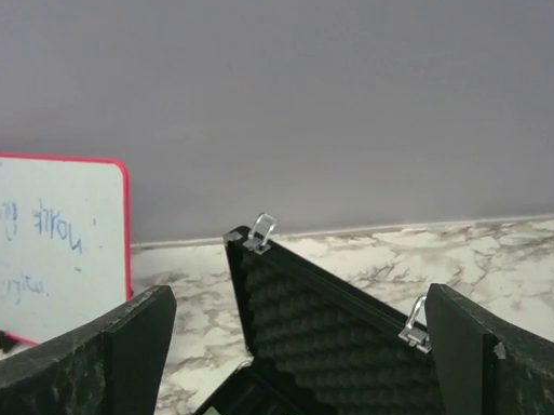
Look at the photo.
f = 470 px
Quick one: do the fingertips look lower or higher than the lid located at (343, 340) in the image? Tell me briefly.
The fingertips are higher in the image.

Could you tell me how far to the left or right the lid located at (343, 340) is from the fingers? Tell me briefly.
Probably 31 mm to the right.

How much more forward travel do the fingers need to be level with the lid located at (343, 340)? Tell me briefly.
Still 137 mm.

